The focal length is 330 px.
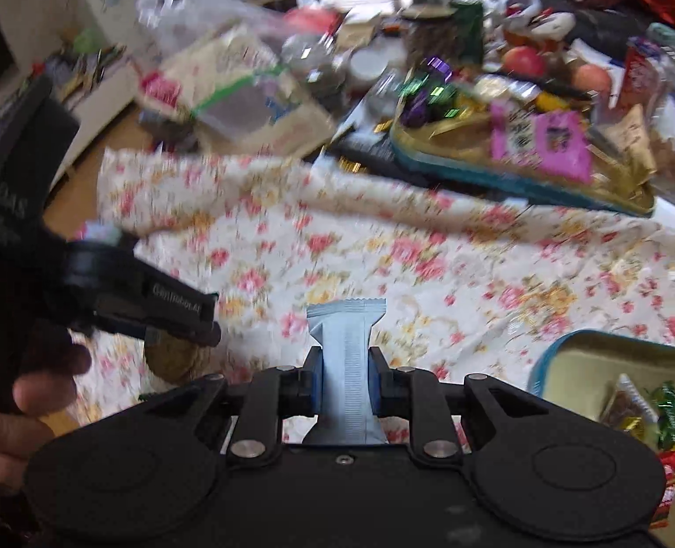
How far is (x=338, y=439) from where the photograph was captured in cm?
9.6

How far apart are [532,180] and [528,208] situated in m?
0.04

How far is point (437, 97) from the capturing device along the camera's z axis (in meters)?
0.27

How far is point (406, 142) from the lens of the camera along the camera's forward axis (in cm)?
27.5

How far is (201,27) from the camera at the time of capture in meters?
0.32

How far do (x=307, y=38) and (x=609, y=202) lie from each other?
0.39m

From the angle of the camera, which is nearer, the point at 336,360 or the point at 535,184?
the point at 336,360

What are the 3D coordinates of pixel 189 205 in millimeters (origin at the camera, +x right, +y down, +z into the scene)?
(-161, -75, 328)

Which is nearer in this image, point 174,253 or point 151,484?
point 151,484

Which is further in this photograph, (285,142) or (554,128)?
(285,142)

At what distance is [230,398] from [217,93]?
1.143 feet

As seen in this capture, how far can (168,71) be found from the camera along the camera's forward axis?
0.31 metres

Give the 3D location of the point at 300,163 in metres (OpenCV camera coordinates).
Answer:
(-0.041, -0.120, 0.342)

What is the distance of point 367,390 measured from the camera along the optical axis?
10.7cm

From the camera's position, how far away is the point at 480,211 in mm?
246

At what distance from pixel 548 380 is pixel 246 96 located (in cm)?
40.1

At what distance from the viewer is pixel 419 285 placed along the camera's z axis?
10.50 inches

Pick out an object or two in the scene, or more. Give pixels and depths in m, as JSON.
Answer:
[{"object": "biscuit", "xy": [171, 360], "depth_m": 0.197}, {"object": "light blue wrapped snack bar", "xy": [347, 360], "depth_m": 0.116}]
